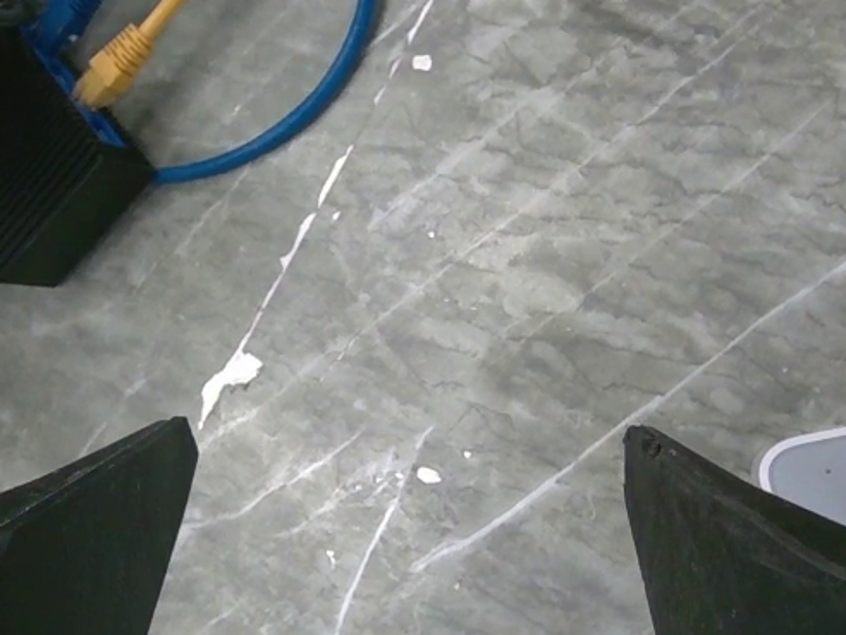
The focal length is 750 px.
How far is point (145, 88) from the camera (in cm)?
29.0
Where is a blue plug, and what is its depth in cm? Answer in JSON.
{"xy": [69, 9], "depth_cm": 27.3}
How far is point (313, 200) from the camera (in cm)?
26.9
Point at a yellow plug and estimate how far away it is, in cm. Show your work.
Location: (114, 67)
Endpoints: (91, 105), (138, 29)
Apparent size = √((138 − 91)² + (105 − 29)²) = 89 px
Physical size ≈ 3.2 cm
Distance = focal length × physical size / apparent size = 750 × 3.2 / 89 = 27.0 cm
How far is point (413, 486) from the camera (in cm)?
25.4
